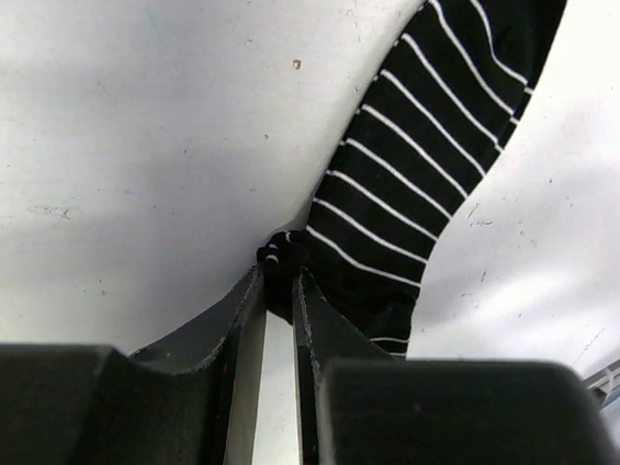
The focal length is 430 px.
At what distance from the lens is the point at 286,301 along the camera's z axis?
0.16 meters

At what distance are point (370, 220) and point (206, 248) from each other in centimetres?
6.2

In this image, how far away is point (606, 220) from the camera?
0.30 m

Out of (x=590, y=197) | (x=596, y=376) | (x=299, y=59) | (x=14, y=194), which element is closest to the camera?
(x=14, y=194)

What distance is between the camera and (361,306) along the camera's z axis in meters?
0.17

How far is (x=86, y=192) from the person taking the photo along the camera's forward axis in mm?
108

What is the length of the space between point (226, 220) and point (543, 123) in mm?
165

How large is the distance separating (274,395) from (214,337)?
0.372ft

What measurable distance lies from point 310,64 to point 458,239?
12.4 centimetres

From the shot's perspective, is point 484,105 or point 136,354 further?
point 484,105

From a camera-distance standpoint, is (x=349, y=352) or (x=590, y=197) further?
(x=590, y=197)

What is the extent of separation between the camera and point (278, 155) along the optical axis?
0.443ft

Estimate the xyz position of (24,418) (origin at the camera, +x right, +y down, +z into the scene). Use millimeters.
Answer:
(-21, 14, 31)

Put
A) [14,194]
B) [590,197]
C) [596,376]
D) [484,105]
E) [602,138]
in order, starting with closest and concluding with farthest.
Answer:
1. [14,194]
2. [484,105]
3. [602,138]
4. [590,197]
5. [596,376]

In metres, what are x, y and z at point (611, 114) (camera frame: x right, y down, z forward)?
(0.168, -0.066, 0.242)

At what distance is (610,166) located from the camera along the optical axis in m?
0.27

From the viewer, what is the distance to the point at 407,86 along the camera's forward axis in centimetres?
14.7

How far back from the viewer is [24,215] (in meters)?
0.10

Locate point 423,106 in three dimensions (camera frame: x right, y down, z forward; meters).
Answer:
(0.041, -0.045, 0.155)

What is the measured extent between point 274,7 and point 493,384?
0.11m

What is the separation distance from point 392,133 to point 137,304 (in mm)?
102

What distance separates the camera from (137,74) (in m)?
0.10

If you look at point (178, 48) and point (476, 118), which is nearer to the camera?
point (178, 48)
